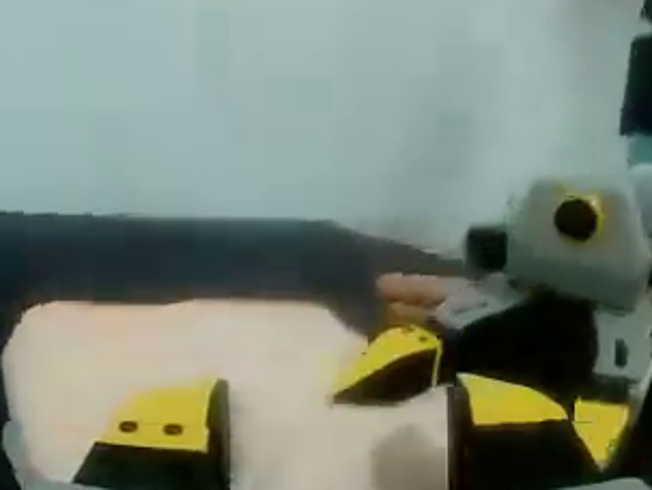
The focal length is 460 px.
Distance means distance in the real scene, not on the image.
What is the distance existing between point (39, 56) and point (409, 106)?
736 millimetres

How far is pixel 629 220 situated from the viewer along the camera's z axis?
195 mm

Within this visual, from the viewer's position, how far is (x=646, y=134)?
0.956m

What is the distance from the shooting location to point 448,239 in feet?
4.059

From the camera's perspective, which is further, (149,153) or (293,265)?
(149,153)

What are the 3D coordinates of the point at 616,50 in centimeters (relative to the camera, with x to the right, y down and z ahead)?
(140.9, -89.8, 172.9)

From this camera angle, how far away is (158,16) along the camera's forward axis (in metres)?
0.488

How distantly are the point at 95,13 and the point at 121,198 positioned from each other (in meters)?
0.231

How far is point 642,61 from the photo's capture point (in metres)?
0.979

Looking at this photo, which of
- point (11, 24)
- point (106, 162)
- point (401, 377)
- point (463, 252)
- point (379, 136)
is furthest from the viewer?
point (463, 252)

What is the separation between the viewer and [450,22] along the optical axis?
3.107 feet

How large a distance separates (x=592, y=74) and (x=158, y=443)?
2319mm

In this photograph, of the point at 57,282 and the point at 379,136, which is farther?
the point at 379,136

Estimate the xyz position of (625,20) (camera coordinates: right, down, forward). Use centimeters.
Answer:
(142.3, -101.9, 162.2)

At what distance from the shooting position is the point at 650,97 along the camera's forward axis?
3.107ft

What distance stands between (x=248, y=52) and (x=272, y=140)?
0.147 metres

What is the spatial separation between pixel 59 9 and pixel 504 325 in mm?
517

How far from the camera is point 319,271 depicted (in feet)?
1.538

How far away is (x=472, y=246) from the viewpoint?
135.8 centimetres

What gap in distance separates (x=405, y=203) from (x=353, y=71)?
0.356 meters

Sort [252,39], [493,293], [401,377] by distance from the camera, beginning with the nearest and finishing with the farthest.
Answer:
[401,377]
[493,293]
[252,39]

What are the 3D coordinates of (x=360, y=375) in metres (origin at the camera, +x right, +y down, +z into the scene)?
(0.013, 0.052, 0.175)

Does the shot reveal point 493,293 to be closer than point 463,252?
Yes
